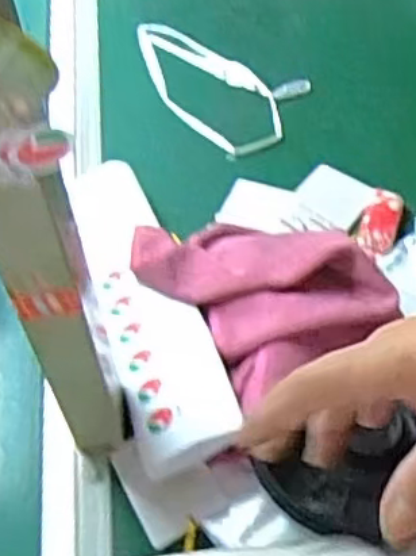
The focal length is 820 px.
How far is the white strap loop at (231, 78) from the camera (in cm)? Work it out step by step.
Endpoints: (137, 28), (308, 94)
Actual size ≈ 15.2 cm
Size in pixels = √((308 - 137)² + (94 - 28)²) = 183 px
Distance from the camera = focal length · actual size / size in pixels = 820 · 15.2 / 183 = 68.1 cm
